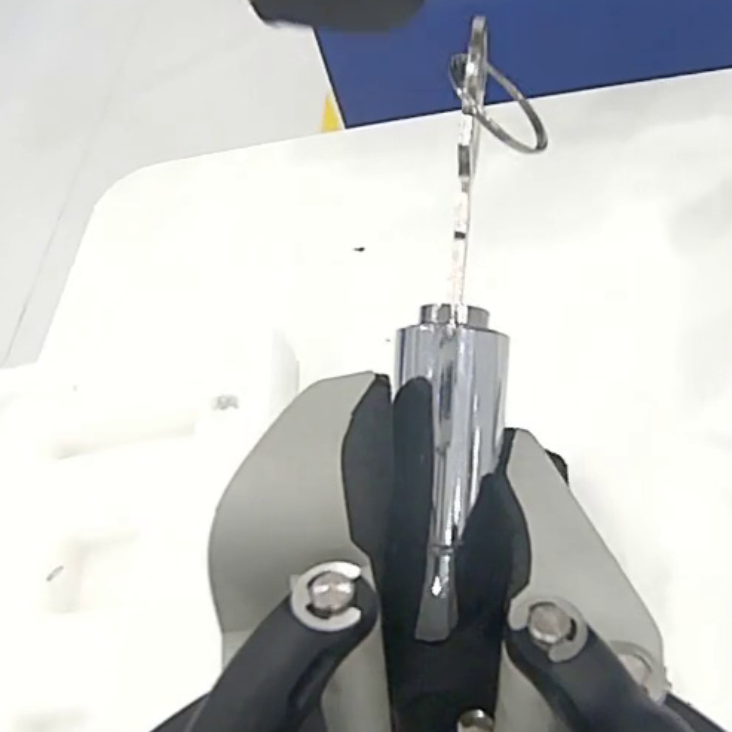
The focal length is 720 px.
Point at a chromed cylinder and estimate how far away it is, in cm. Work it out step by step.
Location: (462, 364)
Edges: (452, 309), (452, 630)
Span in pixels = 630 - 309 = 321 px
Real span ≈ 5.1 cm
Distance from the camera = focal length · real span / span in pixels = 720 · 5.1 / 321 = 11.4 cm
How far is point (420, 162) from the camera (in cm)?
54.4
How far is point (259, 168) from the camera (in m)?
0.578
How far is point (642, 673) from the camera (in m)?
0.088
